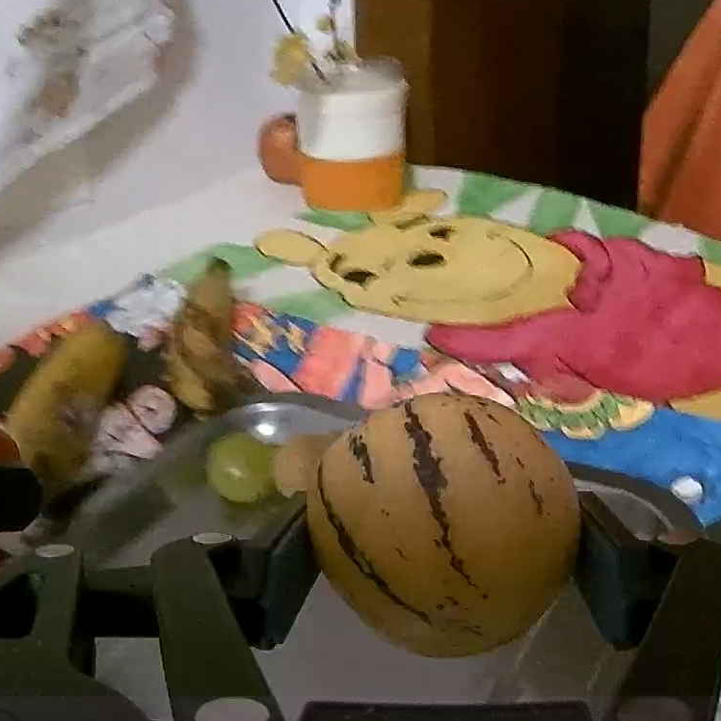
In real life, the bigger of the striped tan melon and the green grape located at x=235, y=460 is the striped tan melon.
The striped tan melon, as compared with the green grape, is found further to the right in the image.
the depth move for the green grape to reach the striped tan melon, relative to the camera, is closer
